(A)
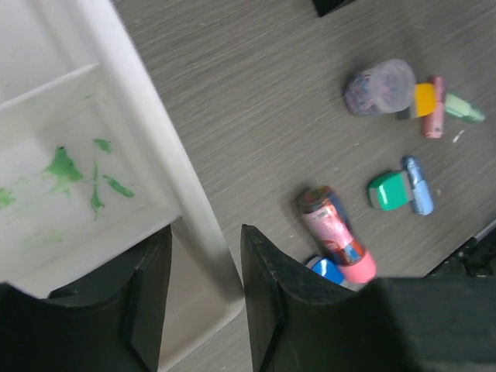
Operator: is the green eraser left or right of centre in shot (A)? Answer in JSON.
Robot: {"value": "right"}
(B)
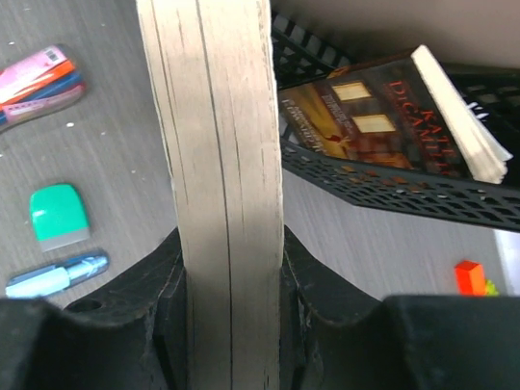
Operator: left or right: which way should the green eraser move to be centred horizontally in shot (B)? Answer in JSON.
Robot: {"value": "right"}
